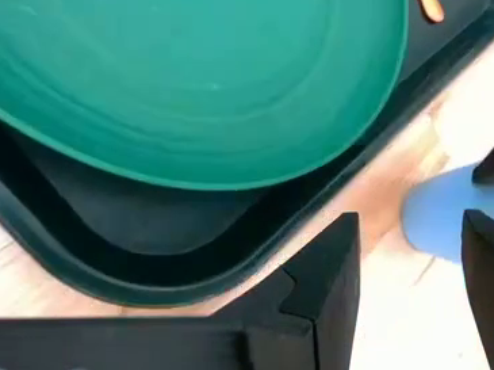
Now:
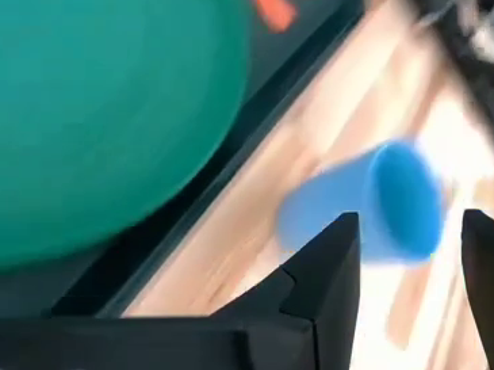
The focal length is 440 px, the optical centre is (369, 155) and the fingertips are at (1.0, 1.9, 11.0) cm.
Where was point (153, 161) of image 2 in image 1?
[308, 131]
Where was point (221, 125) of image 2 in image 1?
[372, 107]
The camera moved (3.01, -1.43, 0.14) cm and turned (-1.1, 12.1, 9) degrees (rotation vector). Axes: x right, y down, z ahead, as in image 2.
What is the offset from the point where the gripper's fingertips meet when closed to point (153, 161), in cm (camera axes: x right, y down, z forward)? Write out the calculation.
Same point in image 1: (308, 131)
Lens distortion: small
Without the rotation = (308, 131) rotated by (1.1, -12.1, -9) degrees = (205, 139)
Disparity in x = 205 - 153 = 52 px
Pixels from centre = 205 - 369 = -164 px
Depth = (focal length * move right - pixels from centre * move ahead) / disparity = (440 * 3.01 - (-164) * 0.14) / 52 = (1324.4 - (-22.96)) / 52 = 1347.36 / 52 = 25.9 cm
Right of the camera = (x - centre x) * depth / focal length = (153 - 369) * 25.9 / 440 = -12.7 cm
Down from the camera = (y - centre y) * depth / focal length = (161 - 155) * 25.9 / 440 = 0.4 cm
Offset = (right, down, depth) - fingertips = (-12.7, 0.4, 25.9) - (1.0, 1.9, 11.0) = (-13.7, -1.5, 14.9) cm
Between the fingers? no
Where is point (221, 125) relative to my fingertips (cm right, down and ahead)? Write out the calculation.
Same point in image 1: (372, 107)
Lens distortion: small
Without the rotation = (372, 107) rotated by (1.1, -12.1, -9) degrees = (270, 105)
Disparity in x = 270 - 221 = 49 px
Pixels from centre = 270 - 369 = -99 px
Depth = (focal length * move right - pixels from centre * move ahead) / disparity = (440 * 3.01 - (-99) * 0.14) / 49 = (1324.4 - (-13.86)) / 49 = 1338.26 / 49 = 27.3 cm
Right of the camera = (x - centre x) * depth / focal length = (221 - 369) * 27.3 / 440 = -9.2 cm
Down from the camera = (y - centre y) * depth / focal length = (125 - 155) * 27.3 / 440 = -1.9 cm
Offset = (right, down, depth) - fingertips = (-9.2, -1.9, 27.3) - (1.0, 1.9, 11.0) = (-10.2, -3.8, 16.3) cm
Between the fingers? no
